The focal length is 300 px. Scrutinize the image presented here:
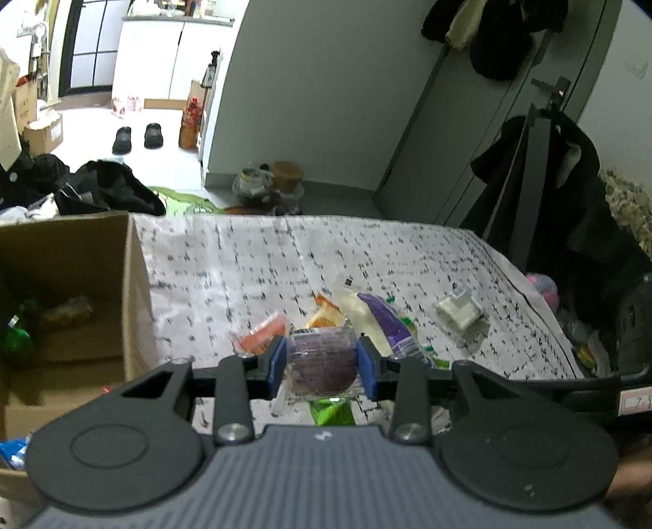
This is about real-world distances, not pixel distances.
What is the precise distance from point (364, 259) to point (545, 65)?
1.106m

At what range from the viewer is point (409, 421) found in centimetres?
6.3

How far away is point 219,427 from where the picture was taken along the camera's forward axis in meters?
0.061

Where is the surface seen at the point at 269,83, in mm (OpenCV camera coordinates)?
(-216, -762, 1046)

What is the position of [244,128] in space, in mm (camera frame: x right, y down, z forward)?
(-334, -607, 1157)

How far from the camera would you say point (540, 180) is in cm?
45.3

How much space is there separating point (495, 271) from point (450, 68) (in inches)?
45.61

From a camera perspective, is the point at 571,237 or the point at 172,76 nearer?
the point at 571,237

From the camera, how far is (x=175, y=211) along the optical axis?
3.544 feet

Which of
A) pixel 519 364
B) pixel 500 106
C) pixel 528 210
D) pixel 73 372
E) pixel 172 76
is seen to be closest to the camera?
pixel 73 372

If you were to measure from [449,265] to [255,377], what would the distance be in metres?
0.453

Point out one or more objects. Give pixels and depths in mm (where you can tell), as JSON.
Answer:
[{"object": "orange packet", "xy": [261, 336], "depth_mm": 263}, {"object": "clear-wrapped dark purple snack", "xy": [320, 350]}, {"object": "open cardboard box", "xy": [135, 285]}, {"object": "patterned white cloth", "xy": [245, 265], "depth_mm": 351}]

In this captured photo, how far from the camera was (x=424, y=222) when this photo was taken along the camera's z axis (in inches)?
53.09

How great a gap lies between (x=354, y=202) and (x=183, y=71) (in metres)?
1.663

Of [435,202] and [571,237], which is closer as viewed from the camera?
[571,237]

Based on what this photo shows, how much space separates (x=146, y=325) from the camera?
7.71 inches

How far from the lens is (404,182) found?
1461 millimetres

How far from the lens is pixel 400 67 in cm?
114.2
